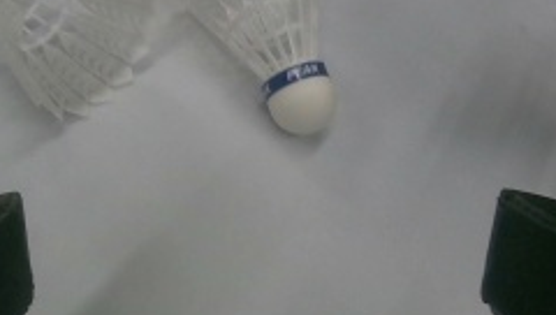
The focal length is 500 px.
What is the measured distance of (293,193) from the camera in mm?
187

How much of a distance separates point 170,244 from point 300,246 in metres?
0.04

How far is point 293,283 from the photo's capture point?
16.4 cm

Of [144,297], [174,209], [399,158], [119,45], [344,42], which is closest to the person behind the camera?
[144,297]

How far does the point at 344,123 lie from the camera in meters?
0.22

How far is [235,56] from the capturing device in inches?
8.49

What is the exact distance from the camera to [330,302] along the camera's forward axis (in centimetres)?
16.6

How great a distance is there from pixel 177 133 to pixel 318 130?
0.05 meters

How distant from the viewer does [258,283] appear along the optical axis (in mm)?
159

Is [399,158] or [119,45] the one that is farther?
[399,158]

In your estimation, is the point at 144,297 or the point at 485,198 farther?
the point at 485,198

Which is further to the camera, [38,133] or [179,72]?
[179,72]

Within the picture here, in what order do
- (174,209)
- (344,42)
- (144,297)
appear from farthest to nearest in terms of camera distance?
(344,42) > (174,209) > (144,297)

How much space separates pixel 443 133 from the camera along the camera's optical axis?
0.794ft

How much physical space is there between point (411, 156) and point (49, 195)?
14.8 centimetres

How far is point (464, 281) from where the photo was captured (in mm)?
194

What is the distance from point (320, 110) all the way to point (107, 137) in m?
0.08

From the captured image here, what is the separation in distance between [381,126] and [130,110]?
10.9 cm

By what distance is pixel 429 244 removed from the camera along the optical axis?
199 mm

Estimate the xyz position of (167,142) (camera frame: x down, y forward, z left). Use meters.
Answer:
(-0.005, 0.177, 0.040)

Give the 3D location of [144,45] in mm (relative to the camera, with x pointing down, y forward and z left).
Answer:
(-44, 196, 53)

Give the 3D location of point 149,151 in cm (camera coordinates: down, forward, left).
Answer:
(-0.2, 17.2, 4.5)
